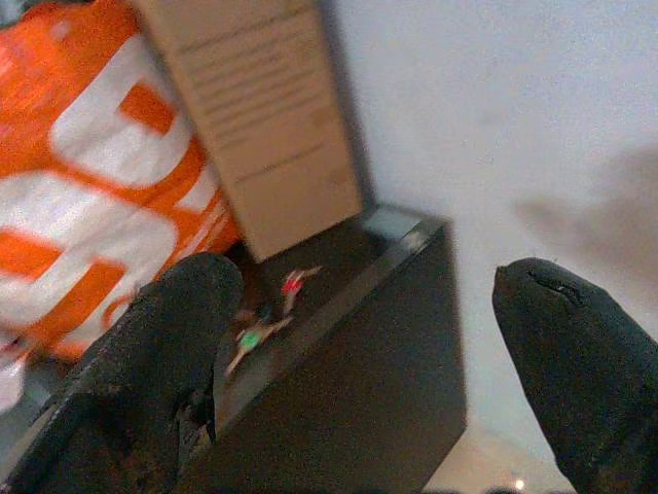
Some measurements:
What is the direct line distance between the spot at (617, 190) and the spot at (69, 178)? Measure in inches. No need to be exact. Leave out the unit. 21
